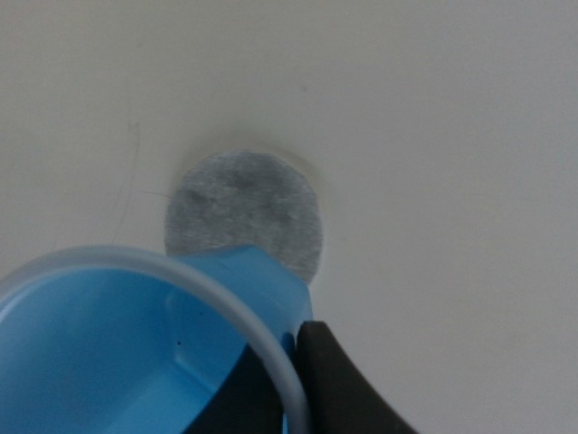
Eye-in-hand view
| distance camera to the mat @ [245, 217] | 0.266 meters |
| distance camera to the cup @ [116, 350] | 0.155 meters |
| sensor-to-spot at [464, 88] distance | 0.271 meters |
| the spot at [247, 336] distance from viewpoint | 0.108 meters |
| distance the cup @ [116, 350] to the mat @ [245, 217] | 0.120 meters |
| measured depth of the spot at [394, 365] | 0.278 meters |
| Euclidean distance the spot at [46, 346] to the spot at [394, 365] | 0.183 meters |
